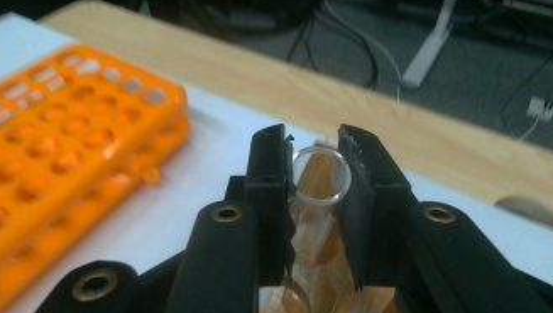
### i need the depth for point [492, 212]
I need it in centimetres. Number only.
24.3

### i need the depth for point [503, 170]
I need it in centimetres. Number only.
29.2

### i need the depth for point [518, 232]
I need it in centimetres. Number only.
23.3

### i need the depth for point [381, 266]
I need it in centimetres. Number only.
8.0

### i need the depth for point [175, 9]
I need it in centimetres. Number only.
144.7

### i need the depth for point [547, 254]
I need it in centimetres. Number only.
22.4

